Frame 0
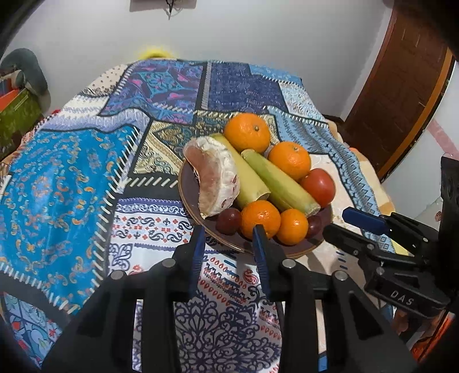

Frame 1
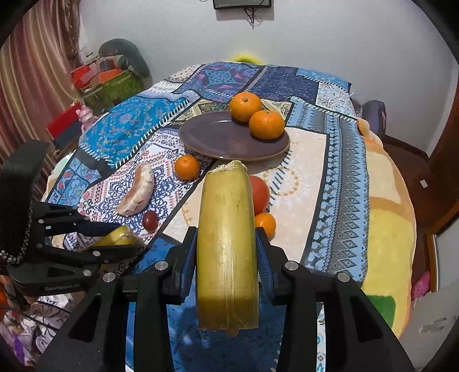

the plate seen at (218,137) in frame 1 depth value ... 31.2 cm
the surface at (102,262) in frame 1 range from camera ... 12.3 cm
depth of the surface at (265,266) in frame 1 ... 8.2 cm
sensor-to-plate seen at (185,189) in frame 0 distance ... 17.4 cm
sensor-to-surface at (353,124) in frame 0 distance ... 161.1 cm
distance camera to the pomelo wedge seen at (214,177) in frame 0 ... 15.9 cm
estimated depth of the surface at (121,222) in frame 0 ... 15.5 cm
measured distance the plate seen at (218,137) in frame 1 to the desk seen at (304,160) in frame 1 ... 15.5 cm
